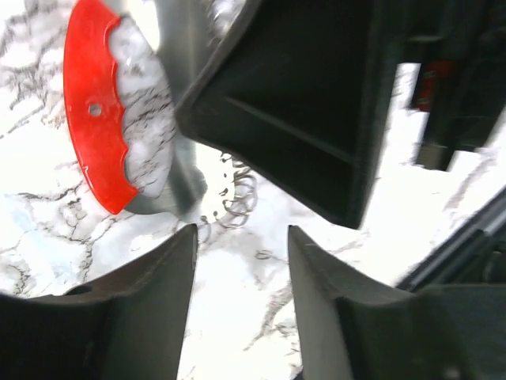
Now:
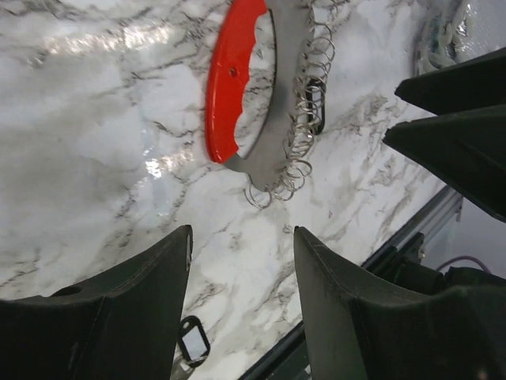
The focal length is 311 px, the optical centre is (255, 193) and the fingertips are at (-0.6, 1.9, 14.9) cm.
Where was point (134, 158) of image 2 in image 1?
[10, 236]
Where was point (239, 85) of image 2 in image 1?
[108, 120]
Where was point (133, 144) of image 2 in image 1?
[3, 224]
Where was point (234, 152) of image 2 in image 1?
[135, 194]
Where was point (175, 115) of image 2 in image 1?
[45, 178]
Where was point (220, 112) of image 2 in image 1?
[93, 157]
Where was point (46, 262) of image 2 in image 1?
out of view
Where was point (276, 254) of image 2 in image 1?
[255, 285]
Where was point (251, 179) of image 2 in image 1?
[178, 217]
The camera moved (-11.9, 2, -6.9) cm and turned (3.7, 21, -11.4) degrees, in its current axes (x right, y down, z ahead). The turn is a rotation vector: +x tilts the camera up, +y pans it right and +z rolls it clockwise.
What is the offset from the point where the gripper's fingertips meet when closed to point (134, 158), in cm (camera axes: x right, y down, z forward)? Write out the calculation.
Match in image 1: (10, 236)
Lens distortion: small
Corrected for the turn = (10, 236) rotated by (-3.7, -21, 11.4) degrees = (-281, 193)
Shift in x = -281 - 134 = -415 px
Pixels from centre = -281 - 255 = -536 px
Depth = (focal length × move right - pixels from centre × move ahead) / shift = (311 × (-11.9) - (-536) × (-6.9)) / (-415) = (-3700.9 - 3698.4) / (-415) = -7399.3 / (-415) = 17.8 cm
Right of the camera = (x - centre x) × depth / focal length = (134 - 255) × 17.8 / 311 = -6.9 cm
Down from the camera = (y - centre y) × depth / focal length = (158 - 193) × 17.8 / 311 = -2.0 cm
Offset = (right, down, depth) - fingertips = (-6.9, -2.0, 17.8) - (-0.6, 1.9, 14.9) = (-6.3, -3.9, 2.9) cm
Between the fingers? no
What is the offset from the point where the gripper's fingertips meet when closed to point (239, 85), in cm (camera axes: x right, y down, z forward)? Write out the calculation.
Match in image 1: (108, 120)
Lens distortion: small
Corrected for the turn = (108, 120) rotated by (-3.7, -21, 11.4) degrees = (-41, 75)
Shift in x = -41 - 239 = -280 px
Pixels from centre = -41 - 255 = -296 px
Depth = (focal length × move right - pixels from centre × move ahead) / shift = (311 × (-11.9) - (-296) × (-6.9)) / (-280) = (-3700.9 - 2042.4) / (-280) = -5743.3 / (-280) = 20.5 cm
Right of the camera = (x - centre x) × depth / focal length = (239 - 255) × 20.5 / 311 = -1.1 cm
Down from the camera = (y - centre y) × depth / focal length = (85 - 193) × 20.5 / 311 = -7.1 cm
Offset = (right, down, depth) - fingertips = (-1.1, -7.1, 20.5) - (-0.6, 1.9, 14.9) = (-0.5, -9.0, 5.6) cm
Between the fingers? no
